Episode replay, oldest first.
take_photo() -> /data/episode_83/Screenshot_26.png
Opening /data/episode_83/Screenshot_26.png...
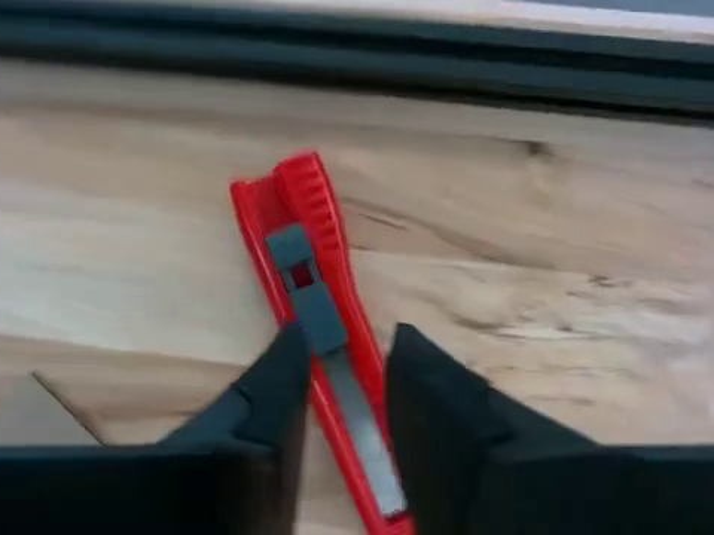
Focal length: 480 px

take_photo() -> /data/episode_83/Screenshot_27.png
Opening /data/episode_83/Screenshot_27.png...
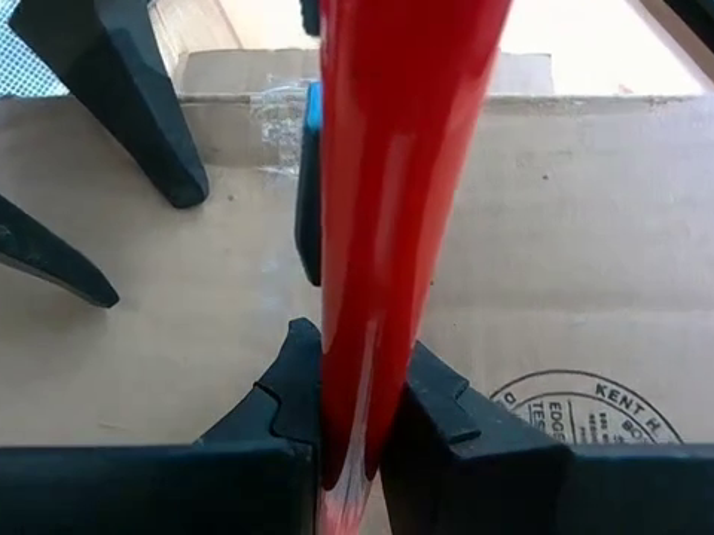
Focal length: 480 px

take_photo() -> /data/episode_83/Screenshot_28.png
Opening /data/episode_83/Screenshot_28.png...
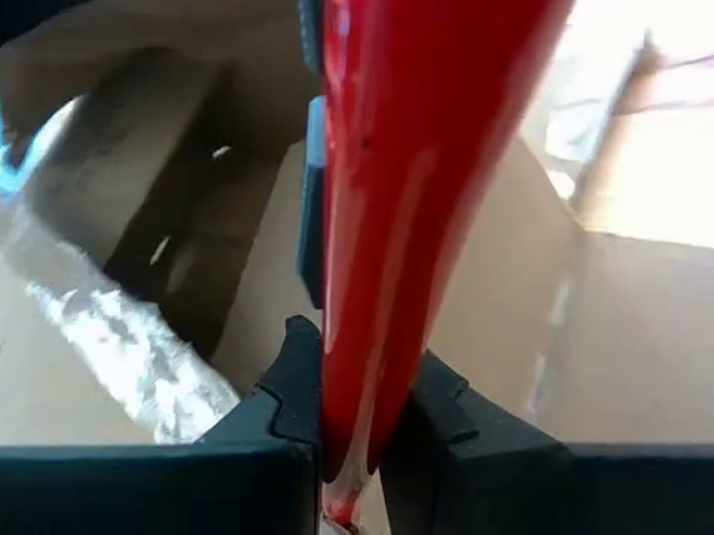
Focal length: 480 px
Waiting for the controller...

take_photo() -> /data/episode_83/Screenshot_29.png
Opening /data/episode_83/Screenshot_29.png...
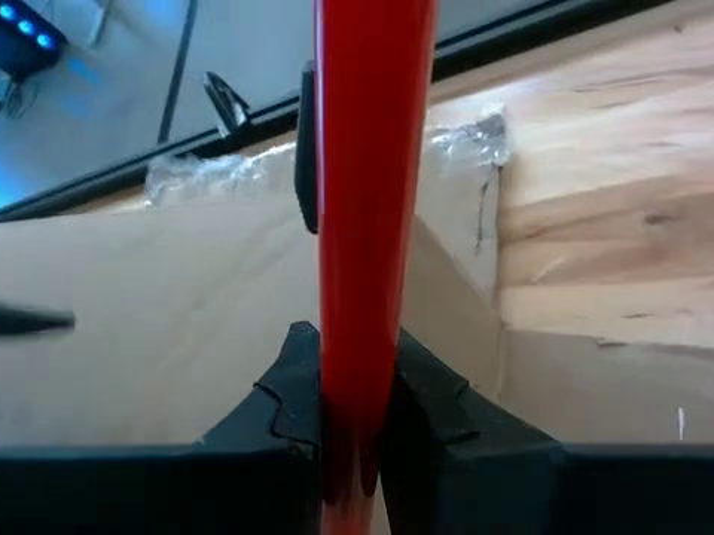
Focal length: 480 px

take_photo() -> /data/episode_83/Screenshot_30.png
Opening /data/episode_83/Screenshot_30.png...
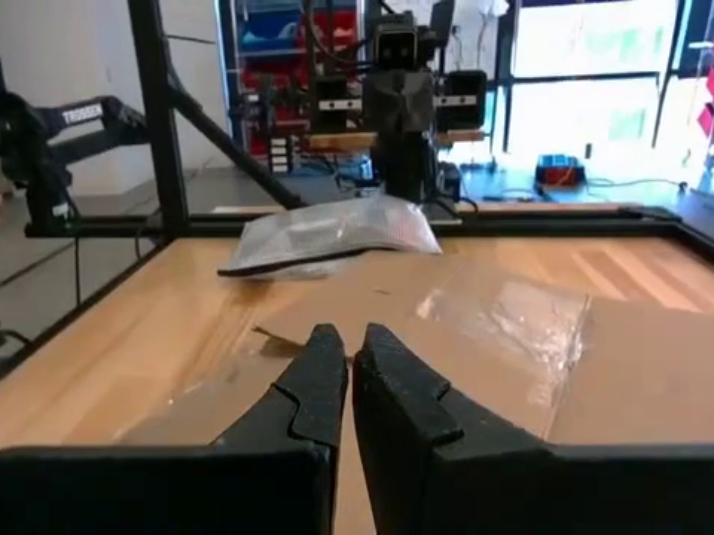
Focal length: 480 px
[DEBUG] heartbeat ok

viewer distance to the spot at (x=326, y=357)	8.5 cm
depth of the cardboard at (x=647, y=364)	40.7 cm
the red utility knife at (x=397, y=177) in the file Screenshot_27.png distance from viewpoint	5.0 cm
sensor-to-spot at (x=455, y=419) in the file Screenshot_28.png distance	6.5 cm
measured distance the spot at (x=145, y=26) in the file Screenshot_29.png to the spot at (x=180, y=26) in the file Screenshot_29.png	34.7 cm
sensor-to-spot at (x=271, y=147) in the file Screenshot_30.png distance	205.3 cm
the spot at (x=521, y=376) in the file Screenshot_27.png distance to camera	14.7 cm
